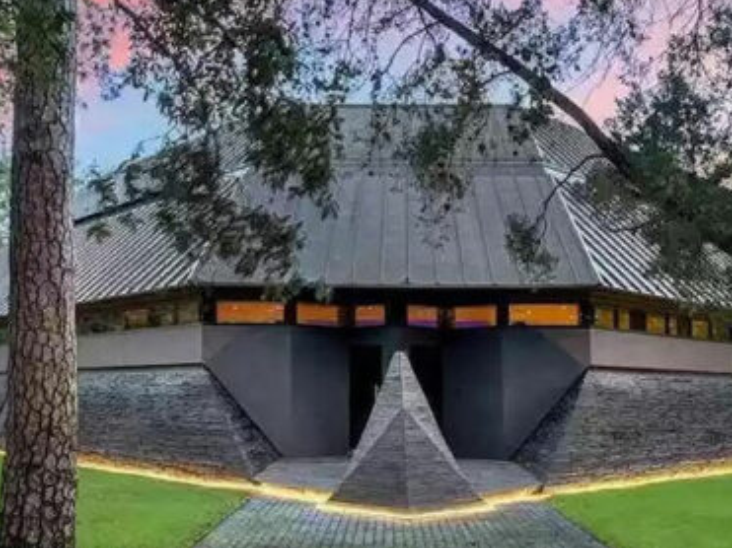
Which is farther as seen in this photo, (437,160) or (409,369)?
(409,369)

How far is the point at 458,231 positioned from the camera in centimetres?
2241

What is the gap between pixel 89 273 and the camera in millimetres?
25258

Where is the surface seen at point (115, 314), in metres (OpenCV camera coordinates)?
(-6.42, 1.05, 23.51)

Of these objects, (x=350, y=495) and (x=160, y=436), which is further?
(x=160, y=436)

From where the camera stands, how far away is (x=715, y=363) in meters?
23.7

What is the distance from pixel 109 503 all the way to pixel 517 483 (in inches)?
314

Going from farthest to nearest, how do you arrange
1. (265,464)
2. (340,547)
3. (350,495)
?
(265,464) > (350,495) > (340,547)

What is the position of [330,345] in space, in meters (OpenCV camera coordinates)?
(-0.84, 1.74, 21.85)

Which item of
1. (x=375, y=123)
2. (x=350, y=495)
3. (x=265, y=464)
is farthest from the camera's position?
(x=265, y=464)

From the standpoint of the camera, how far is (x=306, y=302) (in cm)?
2119

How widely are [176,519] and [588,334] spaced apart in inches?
429

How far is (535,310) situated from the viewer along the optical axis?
20908 millimetres

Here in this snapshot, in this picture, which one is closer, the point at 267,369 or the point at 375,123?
the point at 375,123

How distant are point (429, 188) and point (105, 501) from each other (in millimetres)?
7920

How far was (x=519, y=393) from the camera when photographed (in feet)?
68.3

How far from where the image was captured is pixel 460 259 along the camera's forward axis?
849 inches

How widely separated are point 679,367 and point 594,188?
37.3 feet

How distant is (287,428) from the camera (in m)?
20.8

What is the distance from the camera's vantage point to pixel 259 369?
2097cm

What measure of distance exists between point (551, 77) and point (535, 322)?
11.9 m

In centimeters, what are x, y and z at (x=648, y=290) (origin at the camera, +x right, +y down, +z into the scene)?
(669, 40, 2113)

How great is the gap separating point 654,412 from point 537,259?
10.1 meters
